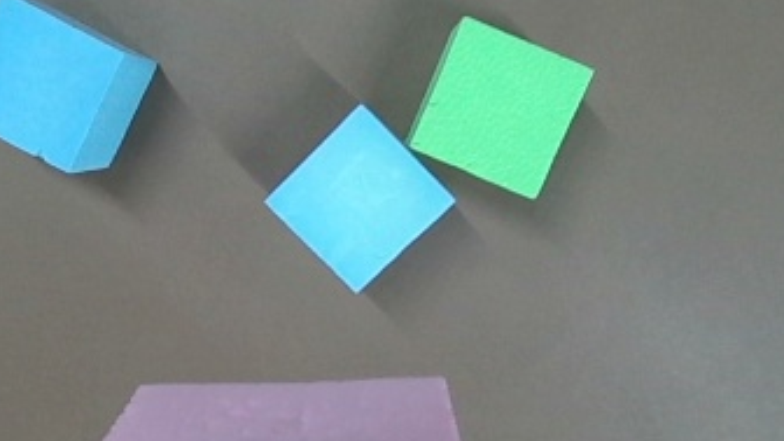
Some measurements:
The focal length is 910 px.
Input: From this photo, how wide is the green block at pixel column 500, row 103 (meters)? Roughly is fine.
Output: 0.06 meters
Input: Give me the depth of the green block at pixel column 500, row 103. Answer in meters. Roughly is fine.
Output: 0.39 meters
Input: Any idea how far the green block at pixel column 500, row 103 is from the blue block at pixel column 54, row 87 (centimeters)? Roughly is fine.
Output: 19 centimeters
